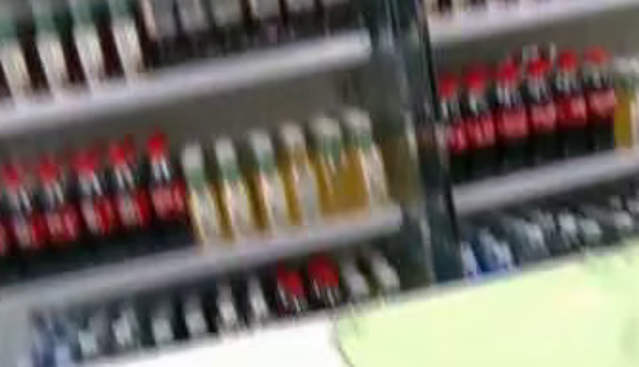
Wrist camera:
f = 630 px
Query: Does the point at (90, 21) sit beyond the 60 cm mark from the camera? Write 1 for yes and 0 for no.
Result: 1
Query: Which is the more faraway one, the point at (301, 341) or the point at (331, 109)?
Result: point at (331, 109)
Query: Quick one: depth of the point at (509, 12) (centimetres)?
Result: 125.3
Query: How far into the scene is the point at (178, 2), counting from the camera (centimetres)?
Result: 119.9
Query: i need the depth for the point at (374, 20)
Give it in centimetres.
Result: 122.7
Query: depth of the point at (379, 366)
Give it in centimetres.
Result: 39.6
